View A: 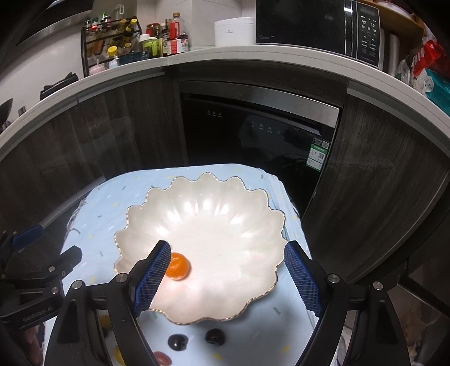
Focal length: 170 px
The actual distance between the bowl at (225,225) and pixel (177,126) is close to 0.58m.
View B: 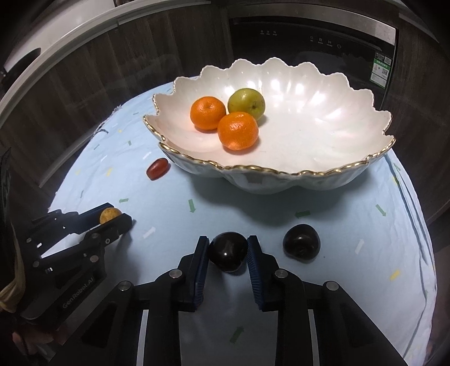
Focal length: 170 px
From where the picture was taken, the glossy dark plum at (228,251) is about 0.11m away.
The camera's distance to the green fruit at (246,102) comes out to 0.18m.
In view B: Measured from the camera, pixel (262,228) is 0.14m away.
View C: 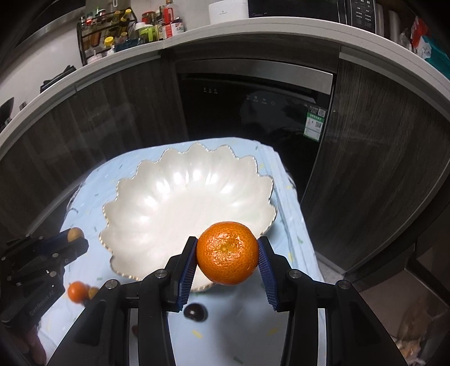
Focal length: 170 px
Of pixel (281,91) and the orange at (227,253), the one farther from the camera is pixel (281,91).
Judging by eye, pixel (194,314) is 0.17m from the camera.
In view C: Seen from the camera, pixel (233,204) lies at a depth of 0.30m.
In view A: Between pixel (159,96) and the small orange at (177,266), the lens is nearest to the small orange at (177,266).
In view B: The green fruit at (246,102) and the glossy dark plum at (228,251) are 0.16m apart.
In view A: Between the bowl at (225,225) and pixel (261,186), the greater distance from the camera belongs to pixel (261,186).
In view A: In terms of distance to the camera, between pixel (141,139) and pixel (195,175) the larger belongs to pixel (141,139).
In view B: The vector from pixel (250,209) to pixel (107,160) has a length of 0.24m.
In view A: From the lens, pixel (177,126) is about 0.72m away.
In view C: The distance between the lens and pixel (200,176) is 0.34m.
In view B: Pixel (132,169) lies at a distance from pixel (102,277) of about 0.16m.
